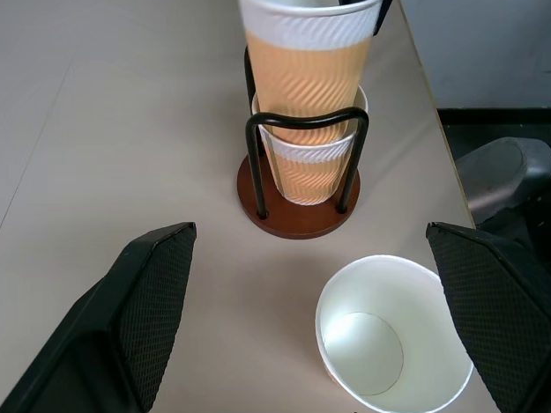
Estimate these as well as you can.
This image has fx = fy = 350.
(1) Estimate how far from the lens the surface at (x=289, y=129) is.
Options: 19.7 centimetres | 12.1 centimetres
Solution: 19.7 centimetres
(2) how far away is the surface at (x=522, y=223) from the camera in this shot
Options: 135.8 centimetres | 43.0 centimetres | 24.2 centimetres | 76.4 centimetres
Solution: 43.0 centimetres
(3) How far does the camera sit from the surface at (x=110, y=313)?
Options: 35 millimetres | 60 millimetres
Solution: 60 millimetres
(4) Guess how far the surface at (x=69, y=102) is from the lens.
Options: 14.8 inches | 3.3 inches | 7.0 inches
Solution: 14.8 inches
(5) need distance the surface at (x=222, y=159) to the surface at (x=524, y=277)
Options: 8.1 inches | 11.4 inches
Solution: 11.4 inches
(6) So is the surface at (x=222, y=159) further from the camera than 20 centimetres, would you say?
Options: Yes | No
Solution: Yes
